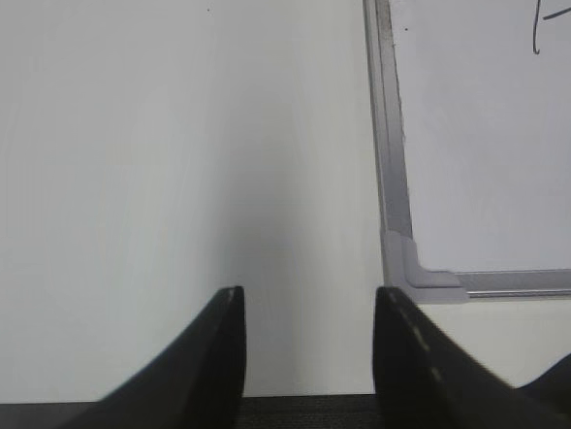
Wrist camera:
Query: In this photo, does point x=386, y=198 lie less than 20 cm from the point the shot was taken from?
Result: no
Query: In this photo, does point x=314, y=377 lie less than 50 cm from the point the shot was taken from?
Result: yes
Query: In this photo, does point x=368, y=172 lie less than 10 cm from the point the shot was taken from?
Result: no
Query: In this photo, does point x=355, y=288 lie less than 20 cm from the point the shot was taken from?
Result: no
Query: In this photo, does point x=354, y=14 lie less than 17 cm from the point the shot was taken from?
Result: no
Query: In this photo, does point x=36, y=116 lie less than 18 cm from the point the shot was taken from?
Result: no
